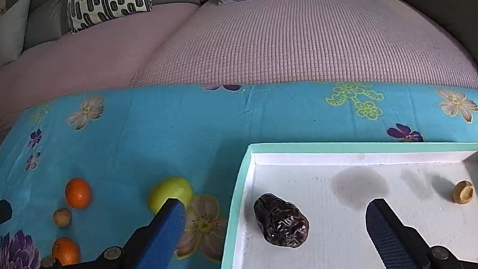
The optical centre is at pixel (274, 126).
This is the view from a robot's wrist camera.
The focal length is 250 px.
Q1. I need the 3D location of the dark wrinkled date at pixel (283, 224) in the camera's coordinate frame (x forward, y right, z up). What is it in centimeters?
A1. (18.6, 0.7, -7.0)

